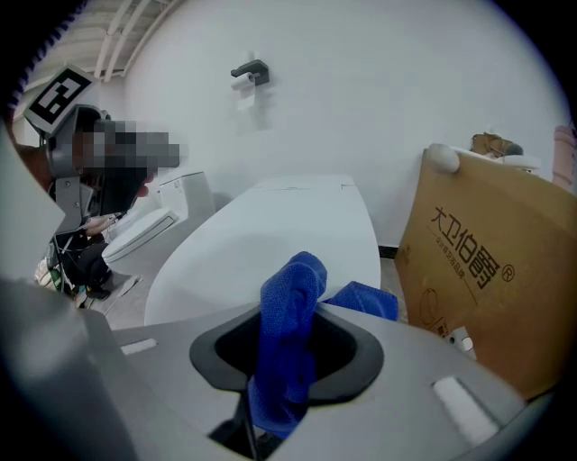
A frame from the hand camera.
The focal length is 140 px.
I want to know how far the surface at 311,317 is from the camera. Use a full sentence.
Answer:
The distance between the lens and the surface at 311,317 is 8.3 cm.
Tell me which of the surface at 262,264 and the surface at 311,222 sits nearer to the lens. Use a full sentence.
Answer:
Looking at the surface at 262,264 and the surface at 311,222, the camera sits closer to the surface at 262,264.
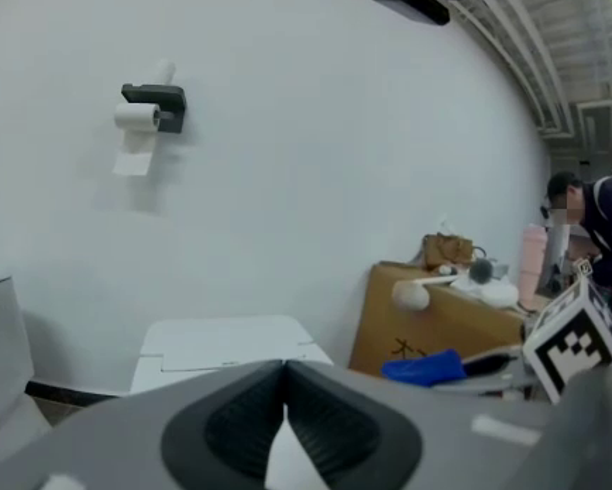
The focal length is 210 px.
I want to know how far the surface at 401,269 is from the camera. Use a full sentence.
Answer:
The distance between the lens and the surface at 401,269 is 84.4 cm.
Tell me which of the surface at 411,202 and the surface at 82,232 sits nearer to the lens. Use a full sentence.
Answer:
Looking at the surface at 411,202 and the surface at 82,232, the camera sits closer to the surface at 82,232.
